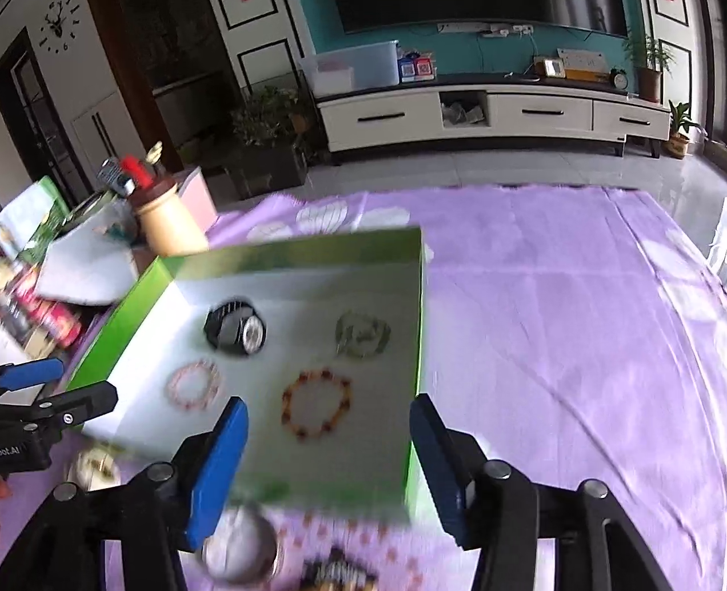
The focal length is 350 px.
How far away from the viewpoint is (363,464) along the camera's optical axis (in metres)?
0.207

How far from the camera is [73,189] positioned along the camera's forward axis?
2593mm

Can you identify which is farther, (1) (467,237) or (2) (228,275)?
(1) (467,237)

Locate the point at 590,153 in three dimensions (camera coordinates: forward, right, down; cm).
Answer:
(155.1, 127.9, -79.9)

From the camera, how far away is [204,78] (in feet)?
9.351

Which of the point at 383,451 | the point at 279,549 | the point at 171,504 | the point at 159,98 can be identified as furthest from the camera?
the point at 159,98

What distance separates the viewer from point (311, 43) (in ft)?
5.201

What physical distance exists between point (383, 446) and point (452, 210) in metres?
0.313

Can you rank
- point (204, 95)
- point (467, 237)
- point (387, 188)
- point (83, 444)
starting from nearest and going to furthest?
1. point (83, 444)
2. point (467, 237)
3. point (387, 188)
4. point (204, 95)

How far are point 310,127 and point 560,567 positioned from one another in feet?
6.607

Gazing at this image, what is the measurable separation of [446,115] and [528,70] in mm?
641

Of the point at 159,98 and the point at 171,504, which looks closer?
the point at 171,504

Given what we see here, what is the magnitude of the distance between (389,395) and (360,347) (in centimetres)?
5.3

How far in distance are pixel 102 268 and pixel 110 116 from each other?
2483 mm

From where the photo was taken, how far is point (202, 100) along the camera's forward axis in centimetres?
284.6

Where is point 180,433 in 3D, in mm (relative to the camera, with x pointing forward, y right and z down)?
(243, -148, 112)

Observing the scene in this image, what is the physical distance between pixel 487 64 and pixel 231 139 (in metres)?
2.516

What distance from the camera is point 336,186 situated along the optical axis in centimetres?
164.8

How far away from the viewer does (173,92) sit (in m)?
2.446

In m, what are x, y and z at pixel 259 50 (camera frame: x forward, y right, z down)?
(1.614, -0.558, -1.434)

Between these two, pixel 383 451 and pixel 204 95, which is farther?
pixel 204 95

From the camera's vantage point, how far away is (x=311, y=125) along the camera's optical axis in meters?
1.770

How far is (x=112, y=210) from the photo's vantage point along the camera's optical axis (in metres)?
0.425
